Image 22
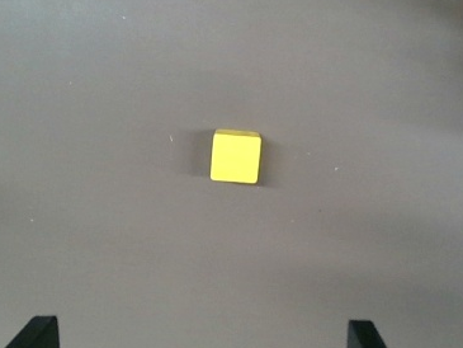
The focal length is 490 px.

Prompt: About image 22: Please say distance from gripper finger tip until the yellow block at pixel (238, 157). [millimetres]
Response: 358 mm.

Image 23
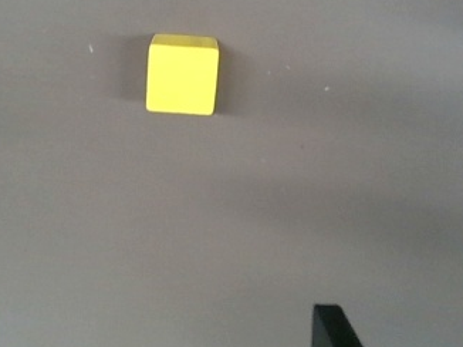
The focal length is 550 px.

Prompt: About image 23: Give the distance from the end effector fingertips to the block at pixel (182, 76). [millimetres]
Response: 248 mm.

